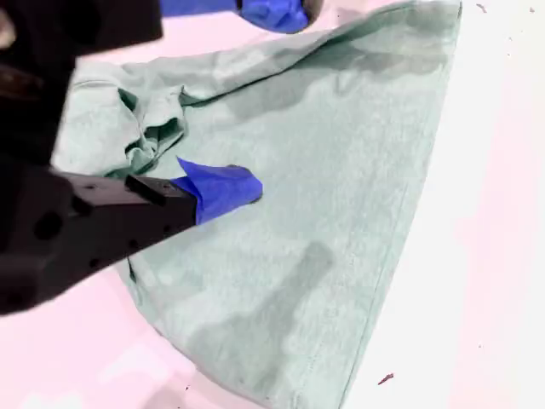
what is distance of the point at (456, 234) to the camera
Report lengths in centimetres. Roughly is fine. Estimated at 16 cm.
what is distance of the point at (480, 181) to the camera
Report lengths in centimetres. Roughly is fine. Estimated at 17 cm.
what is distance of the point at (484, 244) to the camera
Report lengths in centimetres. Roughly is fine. Estimated at 16 cm.
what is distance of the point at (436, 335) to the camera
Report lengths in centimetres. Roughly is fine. Estimated at 14 cm.
